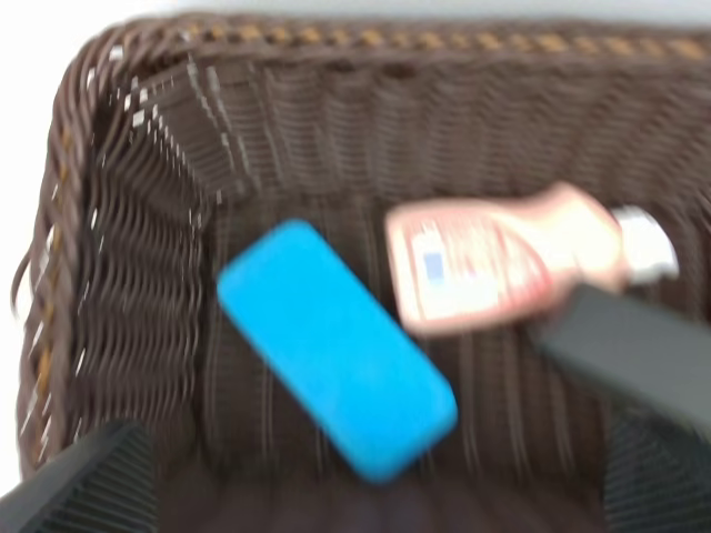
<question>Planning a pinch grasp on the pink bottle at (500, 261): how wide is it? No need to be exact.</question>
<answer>approximately 5 cm</answer>
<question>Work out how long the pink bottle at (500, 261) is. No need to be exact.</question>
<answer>approximately 11 cm</answer>
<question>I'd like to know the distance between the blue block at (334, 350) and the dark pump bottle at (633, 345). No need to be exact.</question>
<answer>approximately 11 cm</answer>
